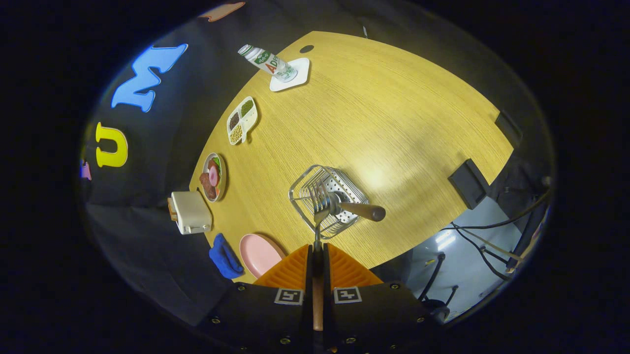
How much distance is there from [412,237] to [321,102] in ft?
1.219

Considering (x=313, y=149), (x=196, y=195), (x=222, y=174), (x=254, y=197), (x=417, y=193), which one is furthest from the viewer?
(x=196, y=195)

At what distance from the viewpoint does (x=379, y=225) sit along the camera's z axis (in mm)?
248

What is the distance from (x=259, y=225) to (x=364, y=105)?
426 millimetres

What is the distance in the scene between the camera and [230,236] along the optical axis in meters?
0.479

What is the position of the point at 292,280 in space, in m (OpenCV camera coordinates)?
(-0.018, 0.075, 0.080)

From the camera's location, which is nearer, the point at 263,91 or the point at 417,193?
the point at 417,193

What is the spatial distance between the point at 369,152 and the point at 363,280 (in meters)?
0.240

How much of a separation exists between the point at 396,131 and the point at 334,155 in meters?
0.131

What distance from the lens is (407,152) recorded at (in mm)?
237

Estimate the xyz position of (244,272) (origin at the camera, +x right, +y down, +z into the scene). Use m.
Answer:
(-0.283, 0.402, 0.443)

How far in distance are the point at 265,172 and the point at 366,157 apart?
0.264m

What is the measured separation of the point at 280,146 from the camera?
380 mm

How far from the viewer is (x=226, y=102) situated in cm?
51.5

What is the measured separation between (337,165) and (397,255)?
224 millimetres

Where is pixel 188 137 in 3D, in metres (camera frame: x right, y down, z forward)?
(-0.591, -0.215, 0.499)

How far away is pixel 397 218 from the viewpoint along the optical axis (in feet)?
0.768

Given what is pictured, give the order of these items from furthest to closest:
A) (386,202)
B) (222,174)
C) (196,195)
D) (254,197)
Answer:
1. (196,195)
2. (222,174)
3. (254,197)
4. (386,202)

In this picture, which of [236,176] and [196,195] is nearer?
[236,176]

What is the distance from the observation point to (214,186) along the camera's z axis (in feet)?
1.624

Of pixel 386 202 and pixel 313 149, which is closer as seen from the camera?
pixel 386 202

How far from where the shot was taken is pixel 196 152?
601 mm

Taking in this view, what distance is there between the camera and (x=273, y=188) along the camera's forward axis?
1.253 ft
